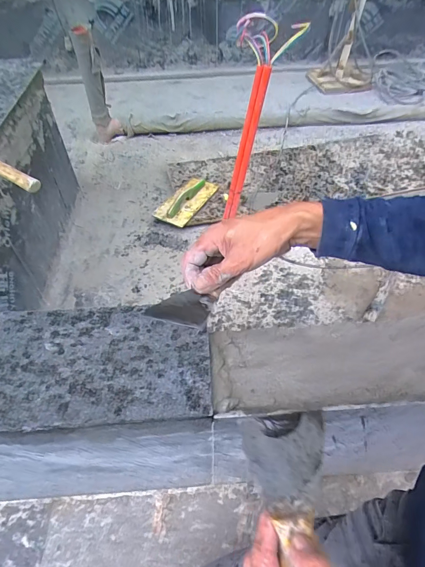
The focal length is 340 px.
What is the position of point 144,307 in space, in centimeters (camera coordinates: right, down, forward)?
(-10.4, 3.6, 52.0)

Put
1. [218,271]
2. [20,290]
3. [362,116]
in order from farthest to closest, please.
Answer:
[362,116] → [20,290] → [218,271]

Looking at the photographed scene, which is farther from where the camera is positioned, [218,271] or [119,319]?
[119,319]

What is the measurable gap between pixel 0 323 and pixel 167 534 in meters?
0.522

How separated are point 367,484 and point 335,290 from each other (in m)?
0.690

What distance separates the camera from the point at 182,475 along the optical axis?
63.1 centimetres

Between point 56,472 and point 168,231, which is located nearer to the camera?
point 56,472

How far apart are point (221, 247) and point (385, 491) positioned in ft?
2.268

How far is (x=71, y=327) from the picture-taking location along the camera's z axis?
1.634 ft

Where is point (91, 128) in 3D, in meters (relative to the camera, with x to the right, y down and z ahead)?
(-0.807, -1.039, 2.294)

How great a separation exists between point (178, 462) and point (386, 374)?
1.158 ft

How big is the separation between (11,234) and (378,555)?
1.119 meters

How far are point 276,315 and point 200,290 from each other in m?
0.903

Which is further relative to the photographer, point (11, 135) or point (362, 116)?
point (362, 116)

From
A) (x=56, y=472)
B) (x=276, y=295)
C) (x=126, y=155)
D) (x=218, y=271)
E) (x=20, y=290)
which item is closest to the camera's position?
(x=218, y=271)

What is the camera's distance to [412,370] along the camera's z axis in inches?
18.81

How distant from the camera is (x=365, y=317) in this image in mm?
1189

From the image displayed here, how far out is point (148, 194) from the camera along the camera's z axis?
1.782 metres

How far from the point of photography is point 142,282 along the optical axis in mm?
1348

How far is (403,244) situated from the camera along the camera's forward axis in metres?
0.380

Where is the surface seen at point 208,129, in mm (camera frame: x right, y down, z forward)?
(-24, -1016, 2263)

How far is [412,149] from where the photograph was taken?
2.022m

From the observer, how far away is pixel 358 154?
6.547ft
